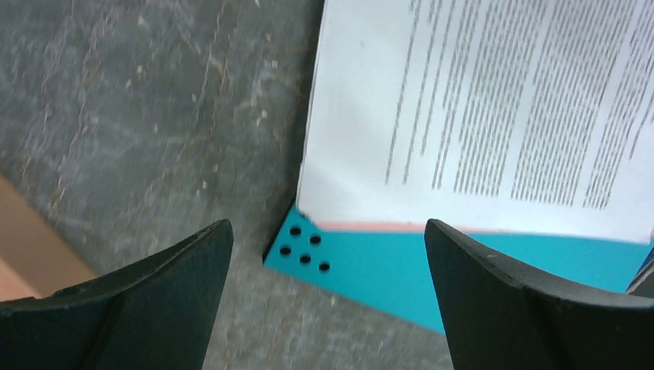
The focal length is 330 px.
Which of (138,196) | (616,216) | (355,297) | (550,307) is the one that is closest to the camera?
(550,307)

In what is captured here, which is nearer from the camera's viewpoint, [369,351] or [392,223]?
[392,223]

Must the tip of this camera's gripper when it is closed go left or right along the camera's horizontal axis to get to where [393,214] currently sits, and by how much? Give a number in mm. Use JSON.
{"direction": "right", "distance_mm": 43}

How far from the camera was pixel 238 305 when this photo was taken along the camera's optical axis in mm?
249

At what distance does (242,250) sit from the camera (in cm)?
23.7

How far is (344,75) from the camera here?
0.650 ft

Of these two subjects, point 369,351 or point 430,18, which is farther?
point 369,351

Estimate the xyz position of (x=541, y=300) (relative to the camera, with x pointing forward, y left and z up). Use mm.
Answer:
(67, -43, -23)

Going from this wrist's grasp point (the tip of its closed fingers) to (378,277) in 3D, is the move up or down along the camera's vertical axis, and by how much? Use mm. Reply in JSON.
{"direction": "down", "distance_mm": 48}

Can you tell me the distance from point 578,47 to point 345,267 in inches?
8.75

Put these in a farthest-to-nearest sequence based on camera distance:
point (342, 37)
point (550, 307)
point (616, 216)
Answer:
point (616, 216), point (342, 37), point (550, 307)

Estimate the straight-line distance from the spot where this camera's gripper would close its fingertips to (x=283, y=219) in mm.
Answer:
82

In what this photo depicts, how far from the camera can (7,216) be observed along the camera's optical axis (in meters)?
0.186

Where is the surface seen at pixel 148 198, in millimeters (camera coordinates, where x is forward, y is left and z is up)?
(215, 119, -8)

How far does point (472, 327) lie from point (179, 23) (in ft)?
0.685

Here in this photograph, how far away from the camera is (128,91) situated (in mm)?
195

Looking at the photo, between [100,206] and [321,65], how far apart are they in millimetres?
165

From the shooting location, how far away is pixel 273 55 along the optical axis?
0.204 m

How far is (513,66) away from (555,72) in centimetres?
3.5

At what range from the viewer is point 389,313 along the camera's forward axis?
250mm

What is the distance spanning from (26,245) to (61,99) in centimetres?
8.6

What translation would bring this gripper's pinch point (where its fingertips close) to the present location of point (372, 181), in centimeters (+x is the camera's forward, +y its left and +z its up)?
(6.6, -2.8, 2.2)

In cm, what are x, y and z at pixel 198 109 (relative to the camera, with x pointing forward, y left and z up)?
(20.5, 8.2, 4.7)

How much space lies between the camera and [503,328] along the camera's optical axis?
82 mm

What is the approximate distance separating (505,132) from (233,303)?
9.15 inches

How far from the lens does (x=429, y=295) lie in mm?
253

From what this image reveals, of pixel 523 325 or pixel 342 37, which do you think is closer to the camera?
pixel 523 325
